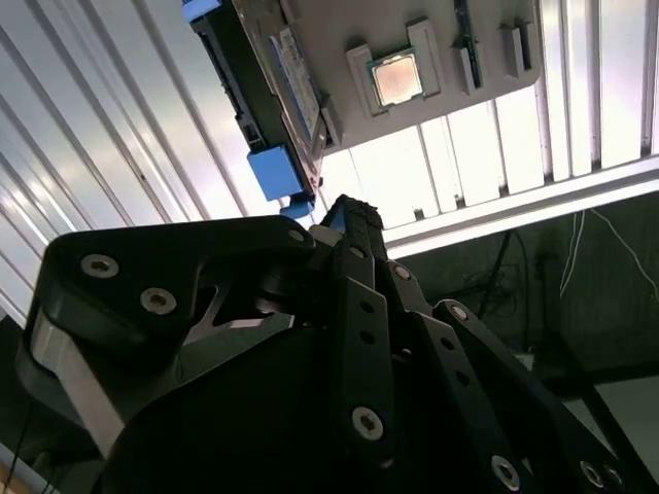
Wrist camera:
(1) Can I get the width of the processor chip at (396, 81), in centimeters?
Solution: I'd estimate 3.3 centimeters.
